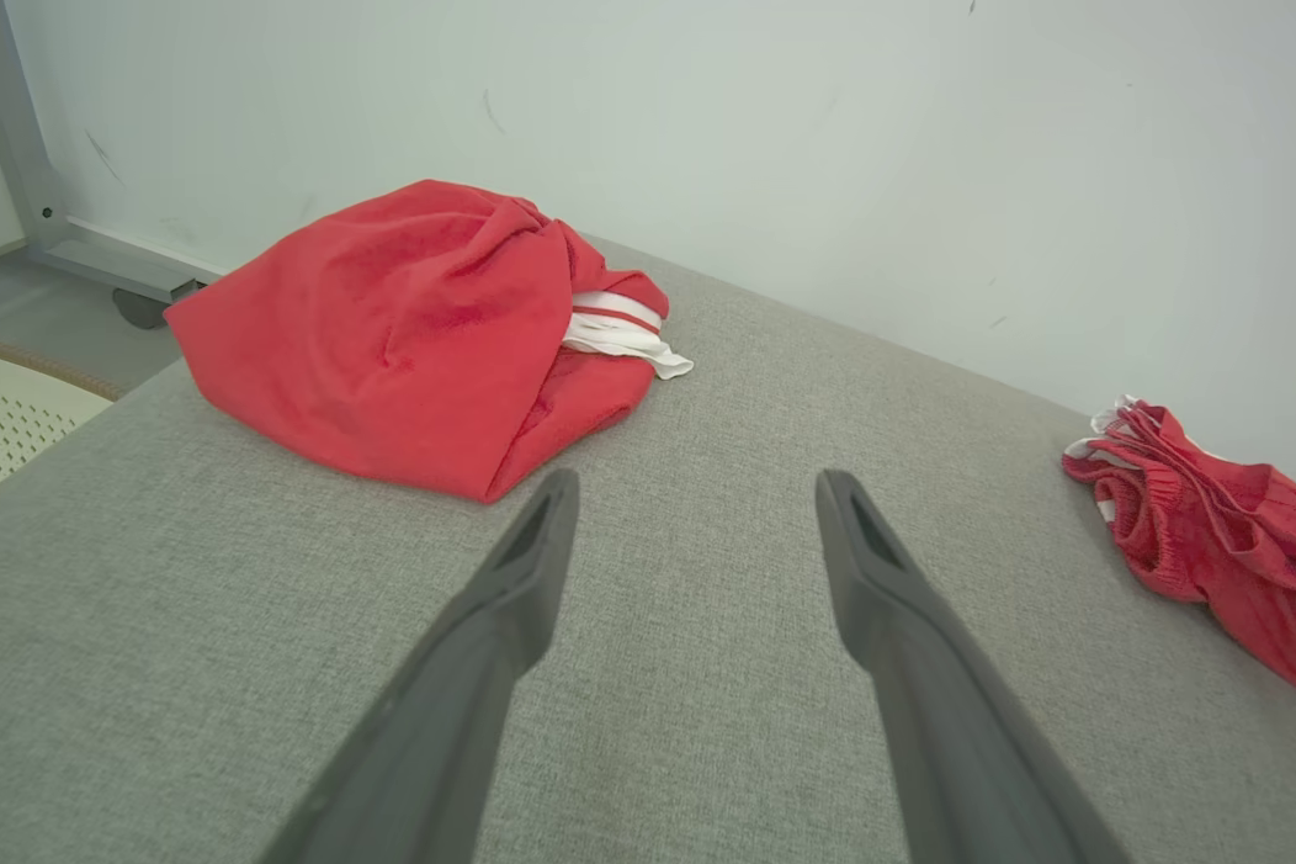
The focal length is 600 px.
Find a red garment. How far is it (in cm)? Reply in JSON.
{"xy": [371, 343], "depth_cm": 23.1}
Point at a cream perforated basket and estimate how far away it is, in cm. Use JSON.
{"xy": [20, 386], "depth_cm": 45.7}
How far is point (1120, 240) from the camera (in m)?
0.562
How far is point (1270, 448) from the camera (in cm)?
66.0
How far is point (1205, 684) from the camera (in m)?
0.259
